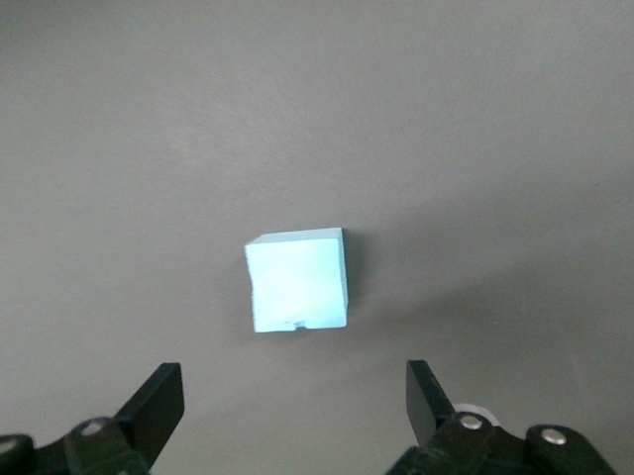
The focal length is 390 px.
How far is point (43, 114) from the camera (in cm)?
30.6
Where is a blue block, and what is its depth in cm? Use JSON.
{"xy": [298, 266], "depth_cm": 24.3}
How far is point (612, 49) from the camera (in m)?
0.269
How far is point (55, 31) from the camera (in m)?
0.297
